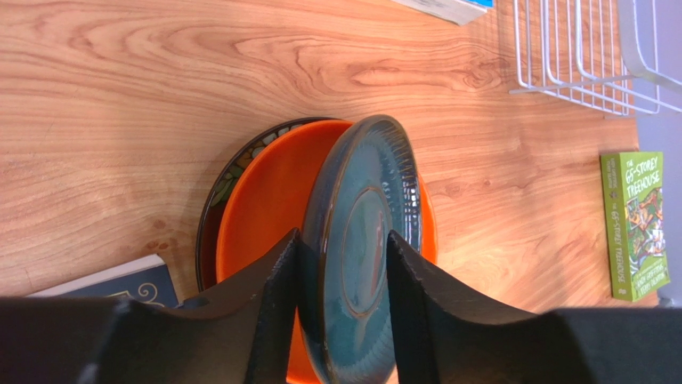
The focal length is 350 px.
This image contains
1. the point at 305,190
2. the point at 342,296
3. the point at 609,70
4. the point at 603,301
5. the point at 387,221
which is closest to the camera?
the point at 342,296

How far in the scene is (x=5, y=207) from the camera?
0.476ft

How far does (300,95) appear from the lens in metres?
0.224

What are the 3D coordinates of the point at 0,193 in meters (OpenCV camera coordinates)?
(-0.146, -0.001, 0.145)

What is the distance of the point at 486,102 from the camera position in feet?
1.093

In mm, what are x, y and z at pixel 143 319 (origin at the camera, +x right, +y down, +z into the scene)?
(-23, 14, 39)

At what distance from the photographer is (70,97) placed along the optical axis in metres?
0.159

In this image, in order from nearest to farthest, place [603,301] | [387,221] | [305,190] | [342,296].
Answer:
[342,296], [387,221], [305,190], [603,301]

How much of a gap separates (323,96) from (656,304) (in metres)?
0.666

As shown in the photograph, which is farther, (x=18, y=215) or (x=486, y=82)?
(x=486, y=82)

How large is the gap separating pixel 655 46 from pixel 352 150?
67.0 cm

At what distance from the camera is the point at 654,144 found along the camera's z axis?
0.562 meters

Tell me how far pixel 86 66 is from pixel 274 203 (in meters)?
0.110

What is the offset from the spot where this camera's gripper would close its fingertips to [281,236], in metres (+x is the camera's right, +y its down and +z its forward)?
(-0.035, 0.004, 0.043)

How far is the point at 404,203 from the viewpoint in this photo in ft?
0.633

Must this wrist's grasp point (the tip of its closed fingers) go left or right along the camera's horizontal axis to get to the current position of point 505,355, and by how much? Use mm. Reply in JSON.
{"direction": "right", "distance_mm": 22}

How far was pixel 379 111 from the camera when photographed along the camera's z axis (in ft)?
0.849

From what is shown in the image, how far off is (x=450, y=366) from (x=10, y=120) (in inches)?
7.67

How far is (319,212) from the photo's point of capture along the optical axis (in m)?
0.125

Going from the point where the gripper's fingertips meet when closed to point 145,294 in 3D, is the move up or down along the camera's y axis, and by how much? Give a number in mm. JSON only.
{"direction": "down", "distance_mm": 24}

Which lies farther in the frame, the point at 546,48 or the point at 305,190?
the point at 546,48

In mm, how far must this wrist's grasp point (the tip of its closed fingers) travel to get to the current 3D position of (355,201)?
18

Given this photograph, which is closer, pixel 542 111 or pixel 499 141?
pixel 499 141

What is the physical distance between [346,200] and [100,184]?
4.69 inches

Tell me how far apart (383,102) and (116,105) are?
6.76 inches

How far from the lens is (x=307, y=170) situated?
0.655 feet

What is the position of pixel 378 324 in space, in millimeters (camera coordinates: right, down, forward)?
(16, 62, 167)
